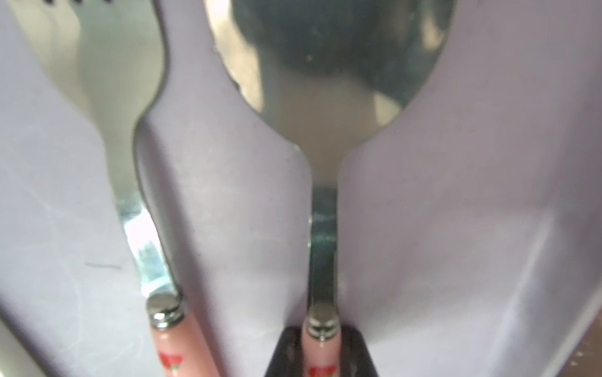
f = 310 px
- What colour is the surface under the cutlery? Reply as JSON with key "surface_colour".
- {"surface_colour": "pale purple"}
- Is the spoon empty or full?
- The spoon is empty.
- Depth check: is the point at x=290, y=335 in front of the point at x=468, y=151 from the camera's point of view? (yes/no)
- No.
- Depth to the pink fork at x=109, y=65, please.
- It's roughly 0.057 meters from the lens.
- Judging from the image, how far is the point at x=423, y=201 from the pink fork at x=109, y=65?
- Estimated: 0.068 meters.
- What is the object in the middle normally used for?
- Scooping and eating food
